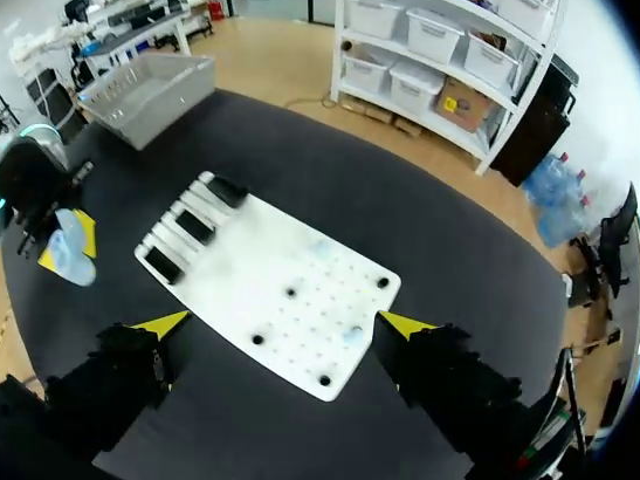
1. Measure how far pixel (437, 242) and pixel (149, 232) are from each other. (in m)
0.387 m.
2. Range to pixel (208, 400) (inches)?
8.1 in.
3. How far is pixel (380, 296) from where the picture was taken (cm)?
26.2 cm.
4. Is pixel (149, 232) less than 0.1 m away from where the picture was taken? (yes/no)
No.
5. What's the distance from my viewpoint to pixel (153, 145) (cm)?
35.0 cm.
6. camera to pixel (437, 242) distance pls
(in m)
0.302 m.
